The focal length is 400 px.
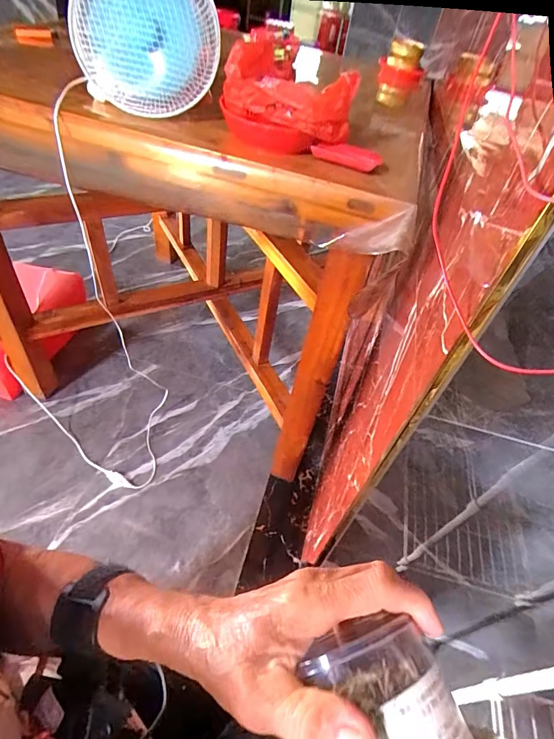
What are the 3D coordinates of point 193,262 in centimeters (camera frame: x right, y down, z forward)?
(-38.8, -49.8, 187.7)

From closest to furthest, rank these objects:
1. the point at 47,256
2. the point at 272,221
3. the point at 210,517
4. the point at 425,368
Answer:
the point at 425,368 → the point at 272,221 → the point at 210,517 → the point at 47,256

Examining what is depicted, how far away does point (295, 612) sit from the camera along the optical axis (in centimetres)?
19.9

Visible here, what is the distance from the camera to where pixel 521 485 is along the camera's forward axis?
1.570 ft

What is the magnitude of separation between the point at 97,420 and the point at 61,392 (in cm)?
25.2

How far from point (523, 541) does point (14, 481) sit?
1287mm

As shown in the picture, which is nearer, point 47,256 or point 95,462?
point 95,462

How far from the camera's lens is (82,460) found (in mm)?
1212

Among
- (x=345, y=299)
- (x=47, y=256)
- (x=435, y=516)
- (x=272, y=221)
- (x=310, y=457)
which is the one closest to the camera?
(x=435, y=516)

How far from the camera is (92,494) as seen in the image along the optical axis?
46.11 inches

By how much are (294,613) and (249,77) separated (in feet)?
2.331

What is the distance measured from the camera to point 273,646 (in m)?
0.192

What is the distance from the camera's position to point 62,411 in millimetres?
1337

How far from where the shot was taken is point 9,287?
1186mm

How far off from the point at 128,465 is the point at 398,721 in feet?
3.848

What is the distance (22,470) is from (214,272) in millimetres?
849

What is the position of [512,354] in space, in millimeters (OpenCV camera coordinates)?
(203, -13, 348)

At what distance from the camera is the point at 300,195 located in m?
0.642

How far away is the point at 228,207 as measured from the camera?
0.656 meters

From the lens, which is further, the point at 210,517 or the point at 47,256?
the point at 47,256

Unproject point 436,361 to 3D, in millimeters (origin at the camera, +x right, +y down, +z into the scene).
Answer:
(166, -9, 420)

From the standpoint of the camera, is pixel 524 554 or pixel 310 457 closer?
pixel 524 554

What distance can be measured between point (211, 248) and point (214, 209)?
0.614 m
